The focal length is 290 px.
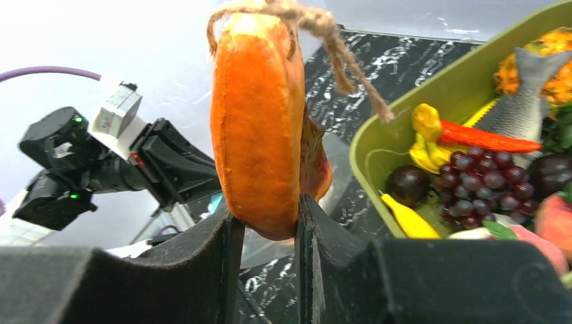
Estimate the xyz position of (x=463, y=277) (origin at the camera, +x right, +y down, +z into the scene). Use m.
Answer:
(0.019, 0.012, 0.031)

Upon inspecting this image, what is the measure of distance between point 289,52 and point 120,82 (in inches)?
12.24

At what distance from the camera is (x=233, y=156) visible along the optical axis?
82mm

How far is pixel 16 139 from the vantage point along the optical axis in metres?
0.599

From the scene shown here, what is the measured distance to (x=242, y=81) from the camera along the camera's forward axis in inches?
2.69

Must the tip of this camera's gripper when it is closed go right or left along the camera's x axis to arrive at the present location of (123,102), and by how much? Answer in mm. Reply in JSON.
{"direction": "left", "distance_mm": 159}

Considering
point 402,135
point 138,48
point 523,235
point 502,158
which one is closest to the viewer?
point 523,235

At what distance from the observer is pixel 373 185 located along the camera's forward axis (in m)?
0.445

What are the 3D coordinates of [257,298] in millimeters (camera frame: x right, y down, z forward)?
(-55, 254, 554)

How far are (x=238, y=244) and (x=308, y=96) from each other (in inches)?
28.75

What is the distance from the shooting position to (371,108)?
66.8 cm

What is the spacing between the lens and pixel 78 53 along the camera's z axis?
60.8cm

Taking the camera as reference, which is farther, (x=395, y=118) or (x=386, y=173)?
(x=386, y=173)

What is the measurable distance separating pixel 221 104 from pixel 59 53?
717mm

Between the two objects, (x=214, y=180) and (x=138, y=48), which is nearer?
(x=214, y=180)

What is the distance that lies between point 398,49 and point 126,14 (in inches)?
25.13

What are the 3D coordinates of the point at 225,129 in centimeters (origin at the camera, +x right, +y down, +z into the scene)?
(-1.6, -0.9, 7.6)

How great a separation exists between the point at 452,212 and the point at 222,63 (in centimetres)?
41.3

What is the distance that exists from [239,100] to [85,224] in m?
0.879

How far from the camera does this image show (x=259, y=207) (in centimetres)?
9.9

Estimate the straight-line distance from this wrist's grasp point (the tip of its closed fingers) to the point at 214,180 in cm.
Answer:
23.2

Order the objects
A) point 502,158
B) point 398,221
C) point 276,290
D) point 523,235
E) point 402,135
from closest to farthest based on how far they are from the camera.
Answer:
1. point 523,235
2. point 502,158
3. point 398,221
4. point 402,135
5. point 276,290

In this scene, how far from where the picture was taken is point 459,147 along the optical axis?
40.9 cm

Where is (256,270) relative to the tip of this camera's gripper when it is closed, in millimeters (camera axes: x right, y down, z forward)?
(-51, 195, 438)

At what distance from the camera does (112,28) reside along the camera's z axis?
624 mm

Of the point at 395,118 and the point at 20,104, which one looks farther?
the point at 20,104

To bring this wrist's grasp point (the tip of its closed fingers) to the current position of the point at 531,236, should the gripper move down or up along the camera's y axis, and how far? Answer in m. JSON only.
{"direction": "down", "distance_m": 0.060}
